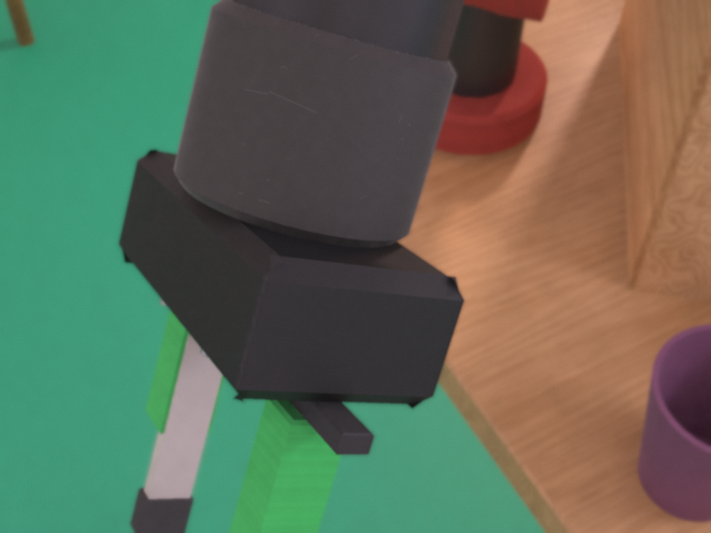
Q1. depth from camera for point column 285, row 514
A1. Point column 285, row 514 sits 10.4 inches from the camera.

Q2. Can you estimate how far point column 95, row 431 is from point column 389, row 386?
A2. The distance of point column 389, row 386 from point column 95, row 431 is about 41.6 inches.

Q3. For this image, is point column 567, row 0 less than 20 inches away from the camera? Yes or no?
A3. no

